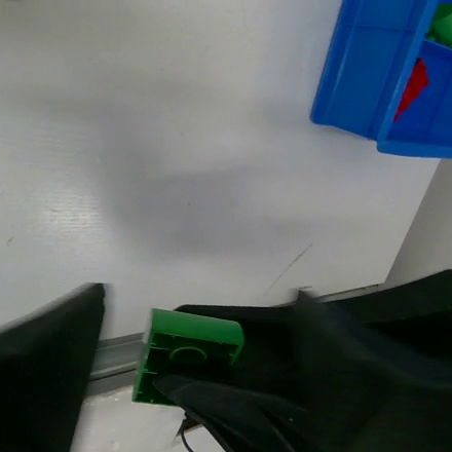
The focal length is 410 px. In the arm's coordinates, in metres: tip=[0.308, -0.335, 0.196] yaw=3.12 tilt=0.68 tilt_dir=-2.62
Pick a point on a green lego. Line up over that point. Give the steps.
Green lego: pixel (185, 343)
Going straight down, the gripper lands at: (55, 160)
Error right in the picture ≈ -0.012 m (measured parallel to the ground, though from here the point appears right of the landing spot)
Error up in the picture ≈ -0.008 m
Picture right, in the arm's axes = (cos(yaw), sin(yaw)) = (cos(3.12), sin(3.12)) = (-1.000, 0.022)
Picture up, in the arm's axes = (-sin(yaw), cos(yaw)) = (-0.022, -1.000)
Move = error right · picture right + error up · picture up = -0.012 · (-1.000, 0.022) + (-0.008) · (-0.022, -1.000) = (0.012, 0.008) m
New position = tip + move = (0.308, -0.335) + (0.012, 0.008) = (0.320, -0.327) m
Length of the move = √(0.012² + 0.008²) = 0.014 m
Lined up before moving (within 0.02 m)? 0.014 < 0.02, so yes
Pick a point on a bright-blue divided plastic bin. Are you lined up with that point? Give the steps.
Bright-blue divided plastic bin: pixel (379, 38)
Going straight down, the gripper lands at: (55, 160)
Error right in the picture ≈ 0.251 m
Error up in the picture ≈ 0.069 m
Picture right, in the arm's axes = (cos(yaw), sin(yaw)) = (cos(3.12), sin(3.12)) = (-1.000, 0.022)
Picture up, in the arm's axes = (-sin(yaw), cos(yaw)) = (-0.022, -1.000)
Move = error right · picture right + error up · picture up = 0.251 · (-1.000, 0.022) + 0.069 · (-0.022, -1.000) = (-0.253, -0.063) m
New position = tip + move = (0.308, -0.335) + (-0.253, -0.063) = (0.055, -0.398) m
Length of the move = √((-0.253)² + (-0.063)²) = 0.261 m
Lined up (within 0.02 m)? 0.261 ≥ 0.02, so no
